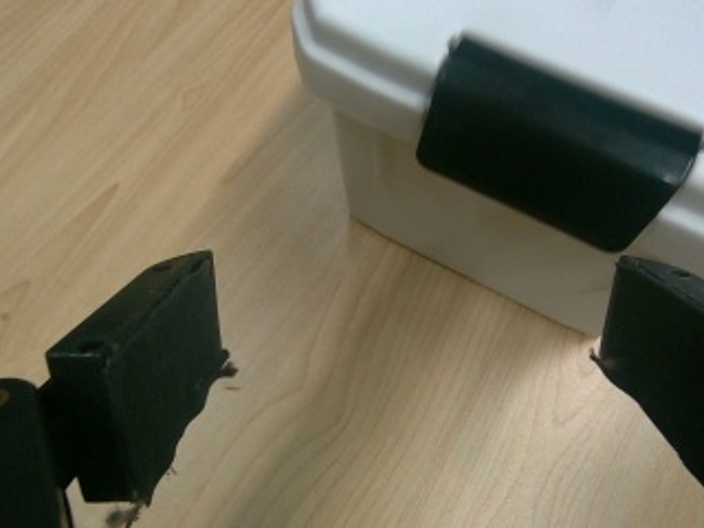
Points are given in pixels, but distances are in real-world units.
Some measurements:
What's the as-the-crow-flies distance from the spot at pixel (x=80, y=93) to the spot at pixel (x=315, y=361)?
23.8 centimetres
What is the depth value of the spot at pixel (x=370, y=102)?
14.8 centimetres
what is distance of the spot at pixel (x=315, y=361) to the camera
24.7 centimetres
